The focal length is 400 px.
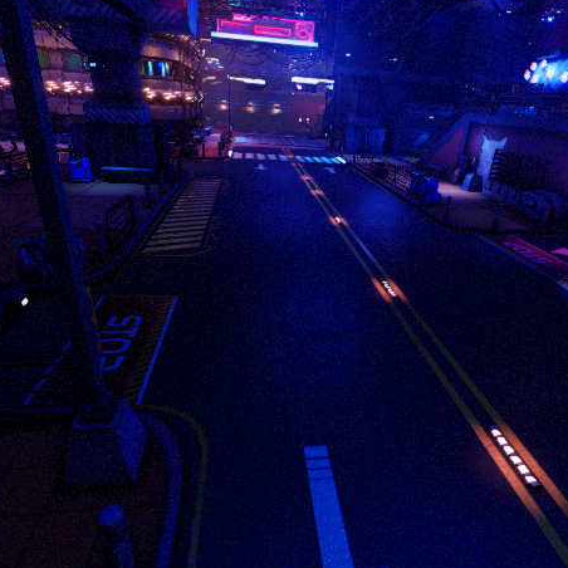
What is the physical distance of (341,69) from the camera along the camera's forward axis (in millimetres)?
39808

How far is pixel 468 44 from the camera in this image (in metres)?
40.1

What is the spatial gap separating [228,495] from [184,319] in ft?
16.3

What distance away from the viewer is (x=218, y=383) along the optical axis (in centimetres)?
740

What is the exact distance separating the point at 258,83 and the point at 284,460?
59764 mm

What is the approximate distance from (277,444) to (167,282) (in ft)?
21.9

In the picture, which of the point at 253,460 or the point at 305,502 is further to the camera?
the point at 253,460

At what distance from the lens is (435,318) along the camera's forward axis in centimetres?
1001

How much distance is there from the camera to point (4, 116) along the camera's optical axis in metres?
36.1

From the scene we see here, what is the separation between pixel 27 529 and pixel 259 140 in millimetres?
53213

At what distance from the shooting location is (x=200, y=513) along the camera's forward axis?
502cm

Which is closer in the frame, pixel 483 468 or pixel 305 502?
pixel 305 502

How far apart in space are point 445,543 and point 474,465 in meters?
1.47

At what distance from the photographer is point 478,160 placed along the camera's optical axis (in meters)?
25.9

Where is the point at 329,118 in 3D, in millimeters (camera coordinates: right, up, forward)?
(7354, 25482, 63439)

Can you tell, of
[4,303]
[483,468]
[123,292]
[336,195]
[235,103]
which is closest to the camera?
[483,468]

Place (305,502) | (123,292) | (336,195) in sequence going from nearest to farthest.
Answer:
1. (305,502)
2. (123,292)
3. (336,195)

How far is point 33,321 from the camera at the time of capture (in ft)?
30.5

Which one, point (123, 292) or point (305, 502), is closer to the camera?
point (305, 502)

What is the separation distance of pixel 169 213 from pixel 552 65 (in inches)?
1555

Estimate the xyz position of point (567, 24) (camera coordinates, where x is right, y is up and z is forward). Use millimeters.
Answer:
(25988, 23651, 36115)

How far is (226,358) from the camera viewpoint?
26.7 feet

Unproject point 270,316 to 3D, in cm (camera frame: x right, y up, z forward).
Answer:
(-29, -81, 985)
